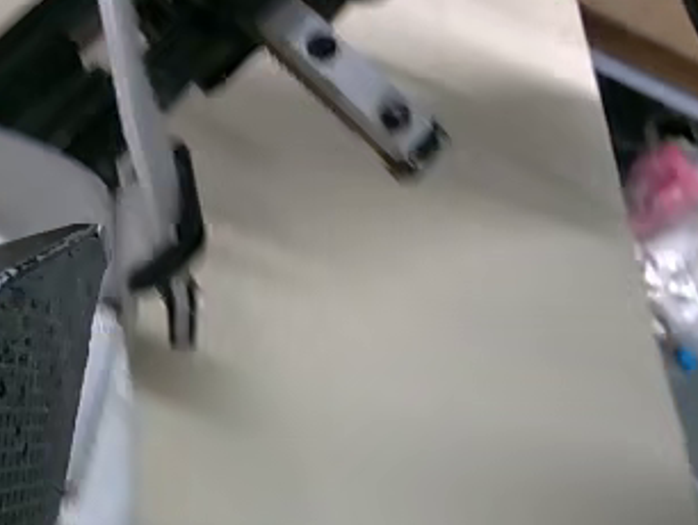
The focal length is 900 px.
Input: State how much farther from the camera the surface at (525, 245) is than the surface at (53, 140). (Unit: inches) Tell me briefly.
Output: Around 3.5 inches deeper.
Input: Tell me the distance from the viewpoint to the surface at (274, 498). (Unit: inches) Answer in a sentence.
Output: Its depth is about 6.6 inches.
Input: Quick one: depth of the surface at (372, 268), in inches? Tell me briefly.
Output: 8.7 inches, roughly.
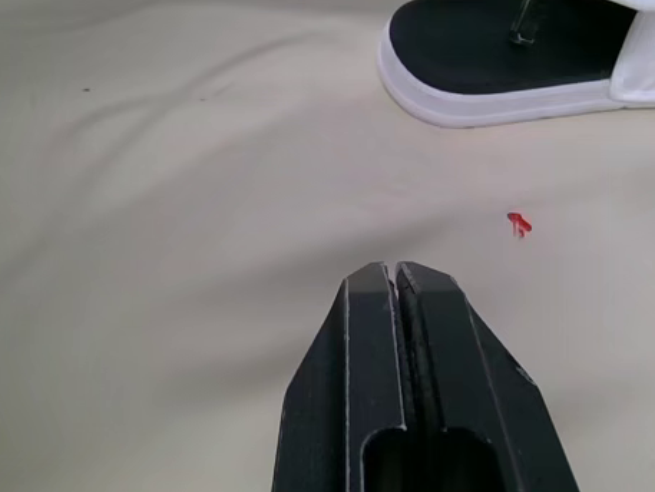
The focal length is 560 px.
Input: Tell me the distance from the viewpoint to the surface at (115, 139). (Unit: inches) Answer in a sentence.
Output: Its depth is about 9.5 inches.
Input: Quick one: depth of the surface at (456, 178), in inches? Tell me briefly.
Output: 9.6 inches, roughly.
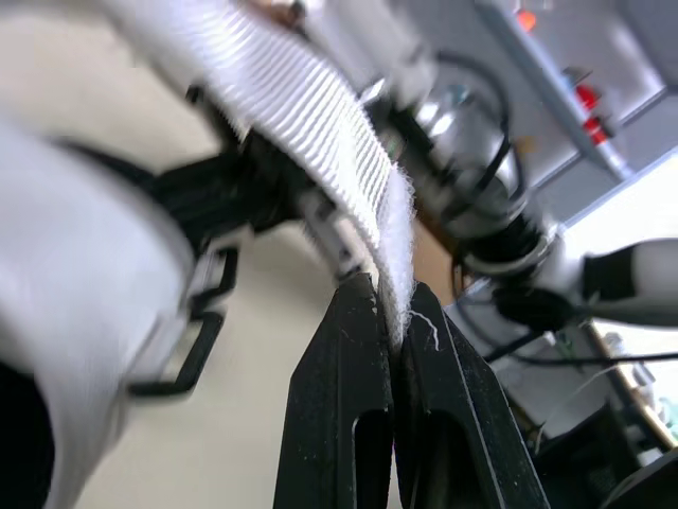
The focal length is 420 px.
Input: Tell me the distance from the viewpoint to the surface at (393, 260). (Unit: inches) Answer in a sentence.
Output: Its depth is about 3.0 inches.
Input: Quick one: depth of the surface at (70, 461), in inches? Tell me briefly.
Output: 3.1 inches, roughly.
